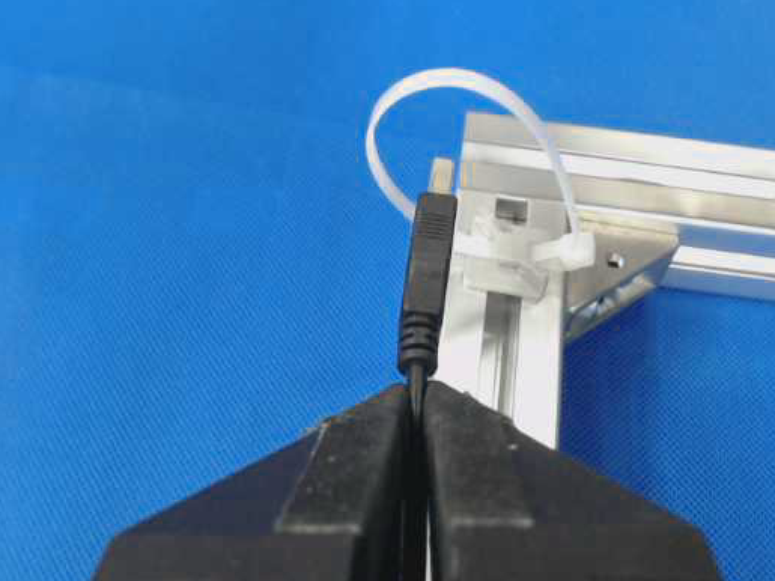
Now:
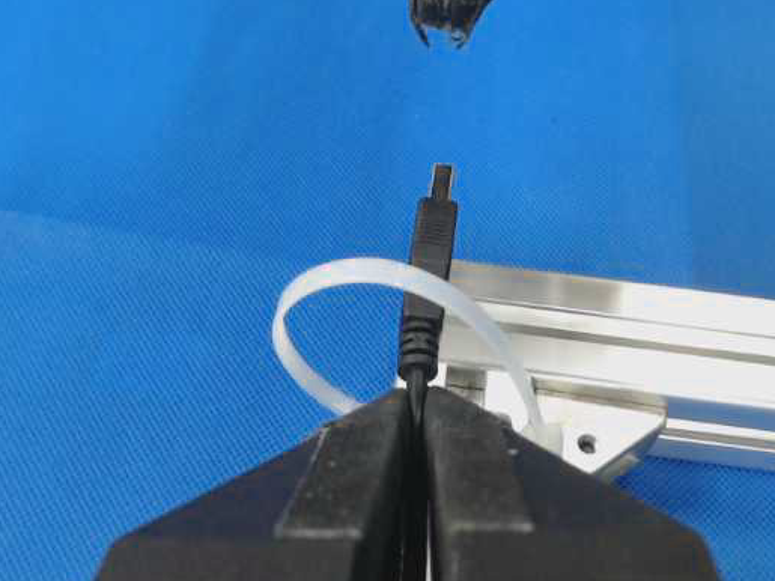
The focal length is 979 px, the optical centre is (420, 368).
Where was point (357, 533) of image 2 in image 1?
on the gripper
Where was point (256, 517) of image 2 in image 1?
on the gripper
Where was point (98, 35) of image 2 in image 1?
out of view
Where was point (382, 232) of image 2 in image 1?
[439, 116]
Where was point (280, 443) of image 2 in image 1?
[354, 275]
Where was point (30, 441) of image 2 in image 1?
[146, 271]
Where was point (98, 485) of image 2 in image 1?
[203, 304]
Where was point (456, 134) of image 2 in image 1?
[502, 41]
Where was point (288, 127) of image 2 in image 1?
[357, 34]
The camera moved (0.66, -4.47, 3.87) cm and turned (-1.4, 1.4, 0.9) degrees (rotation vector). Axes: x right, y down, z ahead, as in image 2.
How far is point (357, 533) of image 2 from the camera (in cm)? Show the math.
Match in image 1: it moves with the camera, so can't triangulate
Depth: about 9.8 cm
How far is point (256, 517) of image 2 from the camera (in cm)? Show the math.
Match in image 1: it moves with the camera, so can't triangulate
Depth: about 9.8 cm
